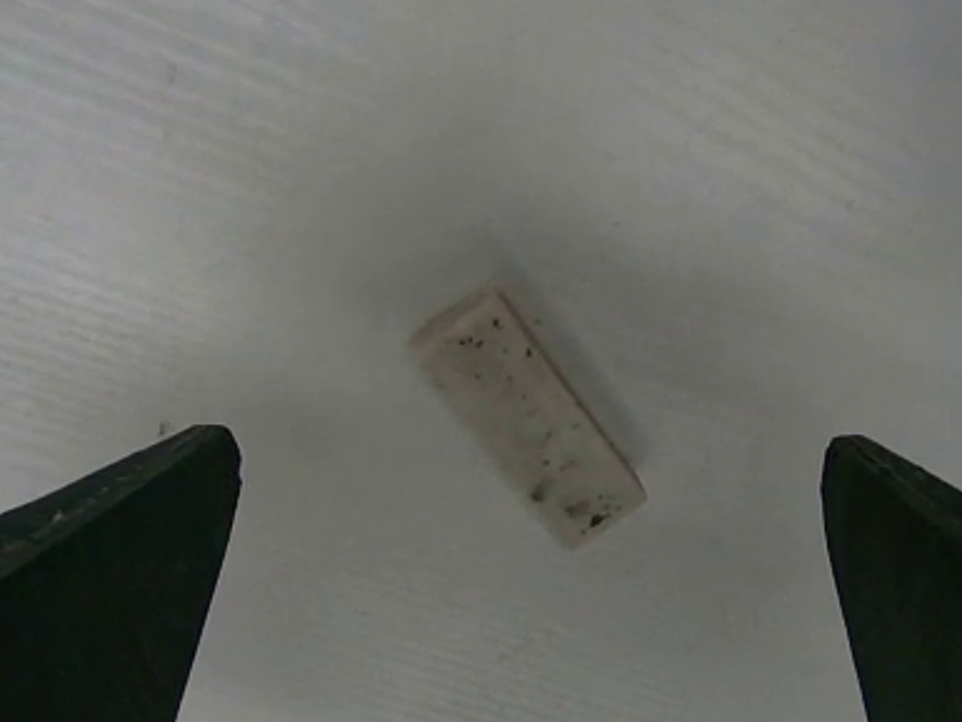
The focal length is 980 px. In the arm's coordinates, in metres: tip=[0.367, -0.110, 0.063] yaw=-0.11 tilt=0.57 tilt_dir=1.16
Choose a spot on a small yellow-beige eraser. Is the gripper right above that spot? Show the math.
Small yellow-beige eraser: pixel (483, 361)
Spot straight below the gripper: (494, 368)
Offset right in the image ≈ -0.002 m
Offset up in the image ≈ 0.002 m
Image right, in the arm's axes = (cos(yaw), sin(yaw)) = (cos(-0.11), sin(-0.11)) = (0.994, -0.110)
Image up, in the arm's axes = (-sin(yaw), cos(yaw)) = (0.110, 0.994)
Move = offset right * image right + offset up * image up = -0.002 * (0.994, -0.110) + 0.002 * (0.110, 0.994) = (-0.002, 0.002) m
New position = tip + move = (0.367, -0.110) + (-0.002, 0.002) = (0.365, -0.108) m
Distance to move = sqrt((-0.002)^2 + 0.002^2) = 0.003 m
Lined up (within 0.02 m)? 0.003 < 0.02, so yes
